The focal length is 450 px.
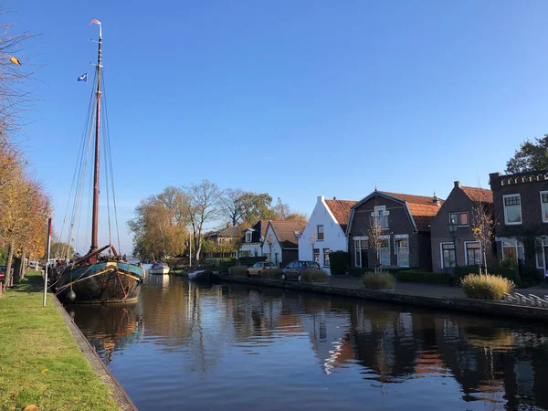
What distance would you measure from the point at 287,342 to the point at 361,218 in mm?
25950

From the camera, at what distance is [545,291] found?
20.7 meters

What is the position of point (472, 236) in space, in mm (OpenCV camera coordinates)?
(12919, 1990, 29031)

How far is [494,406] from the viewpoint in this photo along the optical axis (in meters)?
7.35

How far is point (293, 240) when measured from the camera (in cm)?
5131

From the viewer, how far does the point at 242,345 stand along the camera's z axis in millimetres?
12531

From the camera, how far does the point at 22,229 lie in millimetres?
21422

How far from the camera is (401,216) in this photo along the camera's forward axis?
34.4m

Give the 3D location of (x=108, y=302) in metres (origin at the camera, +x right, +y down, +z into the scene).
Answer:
(-9.34, 5.48, 25.16)

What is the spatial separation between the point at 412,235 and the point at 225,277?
19913 millimetres

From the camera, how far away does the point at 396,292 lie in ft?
73.9

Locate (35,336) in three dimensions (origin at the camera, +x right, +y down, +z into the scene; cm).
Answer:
(-563, 309, 1052)

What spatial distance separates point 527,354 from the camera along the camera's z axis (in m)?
10.9

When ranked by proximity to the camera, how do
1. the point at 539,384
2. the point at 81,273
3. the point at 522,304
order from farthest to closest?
the point at 81,273, the point at 522,304, the point at 539,384

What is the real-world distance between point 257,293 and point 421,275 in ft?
35.9

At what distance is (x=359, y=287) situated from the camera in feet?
87.8

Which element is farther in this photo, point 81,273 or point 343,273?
point 343,273

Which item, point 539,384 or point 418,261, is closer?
point 539,384

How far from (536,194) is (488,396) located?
2117cm

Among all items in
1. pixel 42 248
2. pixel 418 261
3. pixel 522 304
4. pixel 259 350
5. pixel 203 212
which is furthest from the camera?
pixel 203 212

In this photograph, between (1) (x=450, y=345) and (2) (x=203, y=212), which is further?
(2) (x=203, y=212)

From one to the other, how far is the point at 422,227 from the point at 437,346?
22.5 m

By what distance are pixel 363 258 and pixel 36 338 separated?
1189 inches
